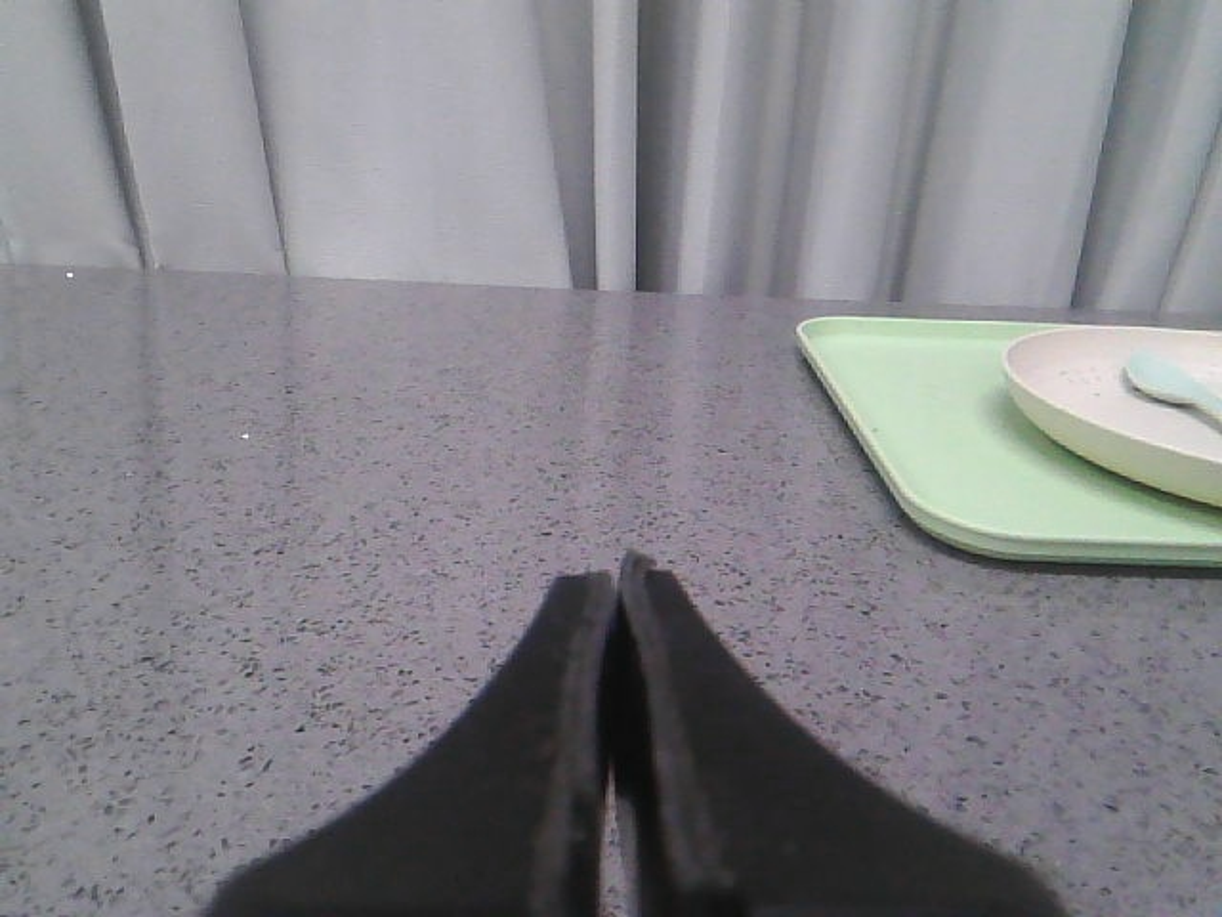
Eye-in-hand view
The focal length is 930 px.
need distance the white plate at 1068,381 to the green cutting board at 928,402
3.0 in

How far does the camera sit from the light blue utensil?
18.5 in

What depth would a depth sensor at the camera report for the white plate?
18.6 in

